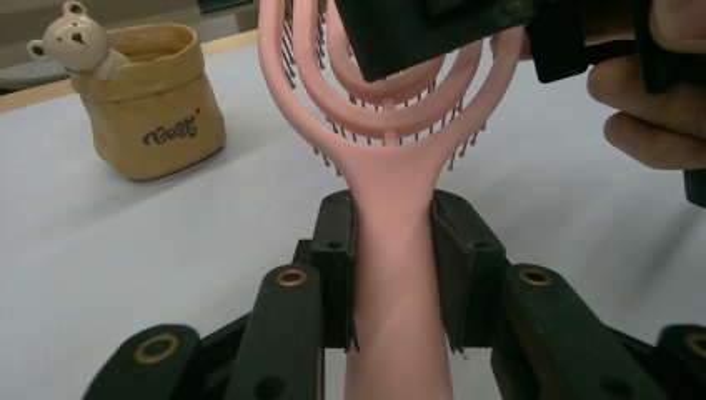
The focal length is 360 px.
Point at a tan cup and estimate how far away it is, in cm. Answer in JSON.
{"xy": [154, 110], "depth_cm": 21.6}
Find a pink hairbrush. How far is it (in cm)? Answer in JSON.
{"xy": [413, 362], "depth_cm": 7.5}
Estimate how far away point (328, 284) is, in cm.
6.8
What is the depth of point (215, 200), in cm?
23.3
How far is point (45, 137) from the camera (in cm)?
28.4
